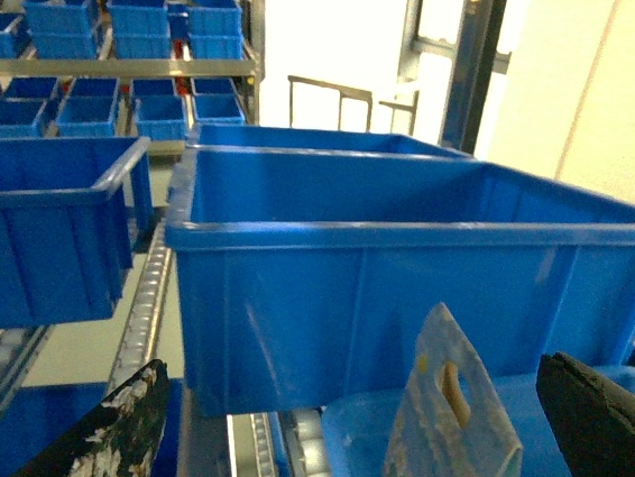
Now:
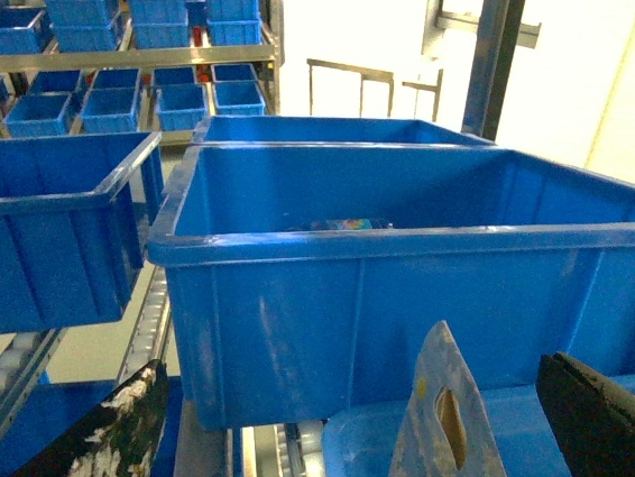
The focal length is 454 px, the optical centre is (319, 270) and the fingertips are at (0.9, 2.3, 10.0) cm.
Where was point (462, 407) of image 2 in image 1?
[464, 375]
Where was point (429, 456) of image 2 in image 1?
[430, 424]
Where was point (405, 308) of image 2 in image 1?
[401, 298]
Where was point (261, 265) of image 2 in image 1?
[271, 252]
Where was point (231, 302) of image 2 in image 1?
[241, 288]
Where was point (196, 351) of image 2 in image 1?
[204, 337]
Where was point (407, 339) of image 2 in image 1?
[402, 329]
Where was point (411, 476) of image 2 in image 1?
[411, 448]
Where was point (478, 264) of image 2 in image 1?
[467, 257]
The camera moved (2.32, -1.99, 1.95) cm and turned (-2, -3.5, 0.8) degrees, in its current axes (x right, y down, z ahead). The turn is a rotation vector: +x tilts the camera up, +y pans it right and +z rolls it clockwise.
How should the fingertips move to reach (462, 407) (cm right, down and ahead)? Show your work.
Match in image 1: (464, 375)
Lens distortion: small
With the camera's turn undone = (464, 375) rotated by (2, 3.5, -0.8) degrees = (495, 358)
Parallax in y = 358 − 407 = -49 px
Pixels from centre = 358 − 270 = 88 px
Depth = (focal length × move down − pixels from centre × move ahead) ÷ parallax = (454 × (-1.99) − 88 × 1.95) ÷ (-49) = (-903.46 − 171.6) ÷ (-49) = -1075.06 ÷ (-49) = 21.9 cm
Right of the camera = (x − centre x) × depth ÷ focal length = (462 − 319) × 21.9 ÷ 454 = 6.9 cm
Down from the camera = (y − centre y) × depth ÷ focal length = (407 − 270) × 21.9 ÷ 454 = 6.6 cm
Offset = (right, down, depth) − fingertips = (6.9, 6.6, 21.9) − (0.9, 2.3, 10.0) = (6.0, 4.3, 11.9) cm
Between the fingers? no
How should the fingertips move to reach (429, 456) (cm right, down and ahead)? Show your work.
Match in image 1: (430, 424)
Lens distortion: small
With the camera's turn undone = (430, 424) rotated by (2, 3.5, -0.8) degrees = (461, 407)
Parallax in y = 407 − 456 = -49 px
Pixels from centre = 407 − 270 = 137 px
Depth = (focal length × move down − pixels from centre × move ahead) ÷ parallax = (454 × (-1.99) − 137 × 1.95) ÷ (-49) = (-903.46 − 267.15) ÷ (-49) = -1170.61 ÷ (-49) = 23.9 cm
Right of the camera = (x − centre x) × depth ÷ focal length = (429 − 319) × 23.9 ÷ 454 = 5.8 cm
Down from the camera = (y − centre y) × depth ÷ focal length = (456 − 270) × 23.9 ÷ 454 = 9.8 cm
Offset = (right, down, depth) − fingertips = (5.8, 9.8, 23.9) − (0.9, 2.3, 10.0) = (4.9, 7.5, 13.9) cm
Between the fingers? no
